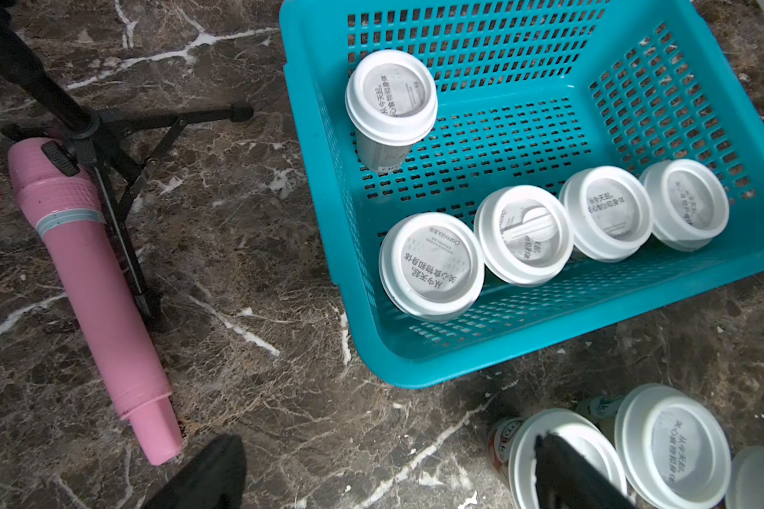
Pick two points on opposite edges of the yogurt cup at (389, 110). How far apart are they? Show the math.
Physical size ≈ 6.5 cm
Opposite edges: (351, 120), (436, 98)
Size in the image = √((436 - 351)² + (120 - 98)²) = 88 px
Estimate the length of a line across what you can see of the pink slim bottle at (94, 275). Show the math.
Physical size ≈ 23.0 cm
Opposite edges: (29, 138), (178, 452)
Size in the image = √((178 - 29)² + (452 - 138)²) = 348 px
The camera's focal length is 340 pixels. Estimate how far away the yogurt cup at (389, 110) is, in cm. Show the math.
Distance from the camera = focal length × physical size / size in the image = 340 × 6.5 / 88 = 25.1 cm
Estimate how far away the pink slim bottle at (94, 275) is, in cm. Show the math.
Distance from the camera = focal length × physical size / size in the image = 340 × 23.0 / 348 = 22.5 cm
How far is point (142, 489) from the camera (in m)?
0.233
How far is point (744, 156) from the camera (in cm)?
26.5
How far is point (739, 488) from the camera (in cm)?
22.0
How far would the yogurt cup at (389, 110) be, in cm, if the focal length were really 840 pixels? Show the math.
Distance from the camera = focal length × physical size / size in the image = 840 × 6.5 / 88 = 62.0 cm
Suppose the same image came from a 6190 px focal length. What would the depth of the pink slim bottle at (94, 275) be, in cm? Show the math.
Distance from the camera = focal length × physical size / size in the image = 6190 × 23.0 / 348 = 409.1 cm
